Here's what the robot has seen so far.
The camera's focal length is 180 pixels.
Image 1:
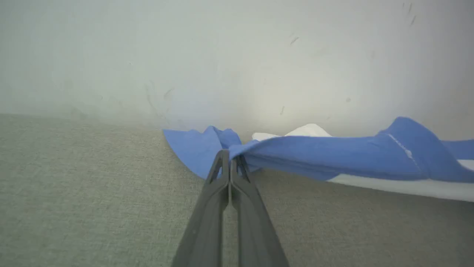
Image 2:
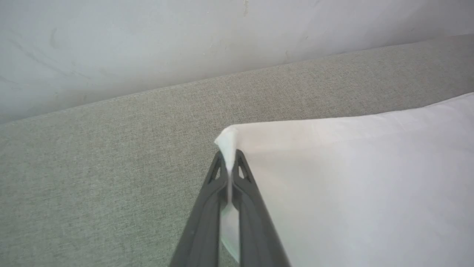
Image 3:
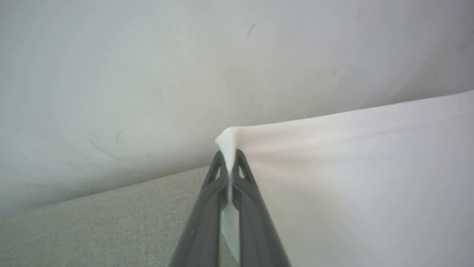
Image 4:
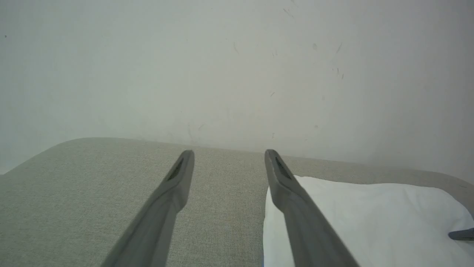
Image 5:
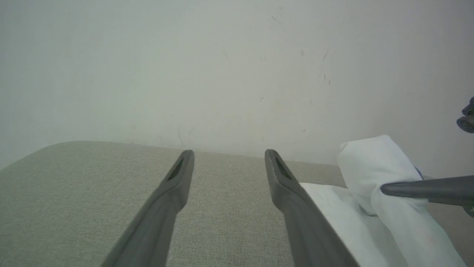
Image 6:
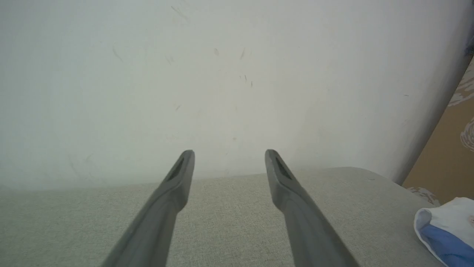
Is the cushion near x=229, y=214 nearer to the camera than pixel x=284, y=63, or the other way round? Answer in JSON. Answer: {"result": "cushion near x=229, y=214"}
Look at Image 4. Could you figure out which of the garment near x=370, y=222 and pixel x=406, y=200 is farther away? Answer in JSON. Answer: {"result": "pixel x=406, y=200"}
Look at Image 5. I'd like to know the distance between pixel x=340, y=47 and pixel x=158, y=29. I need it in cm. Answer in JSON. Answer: {"result_cm": 47.0}
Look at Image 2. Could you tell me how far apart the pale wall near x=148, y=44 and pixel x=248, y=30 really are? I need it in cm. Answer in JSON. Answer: {"result_cm": 13.9}
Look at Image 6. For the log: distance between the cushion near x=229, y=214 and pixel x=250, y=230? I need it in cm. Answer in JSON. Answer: {"result_cm": 4.0}
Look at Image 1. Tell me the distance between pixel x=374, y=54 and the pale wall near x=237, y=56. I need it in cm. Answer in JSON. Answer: {"result_cm": 22.4}
